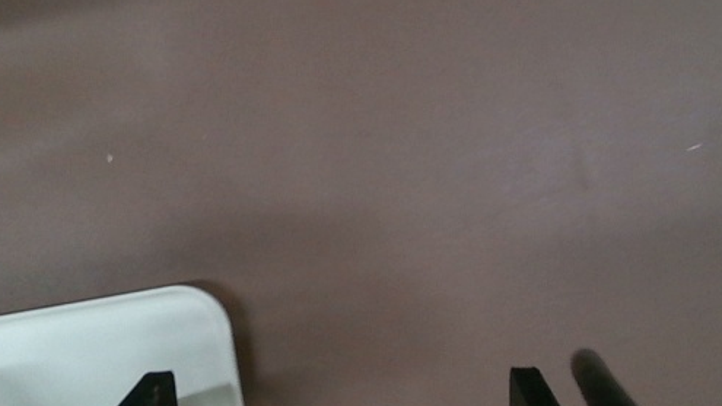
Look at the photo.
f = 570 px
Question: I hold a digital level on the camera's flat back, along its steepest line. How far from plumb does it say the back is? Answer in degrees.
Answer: 87

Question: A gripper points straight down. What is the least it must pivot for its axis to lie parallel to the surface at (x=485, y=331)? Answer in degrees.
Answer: 90

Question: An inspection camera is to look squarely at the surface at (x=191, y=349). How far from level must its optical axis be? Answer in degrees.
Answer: 89

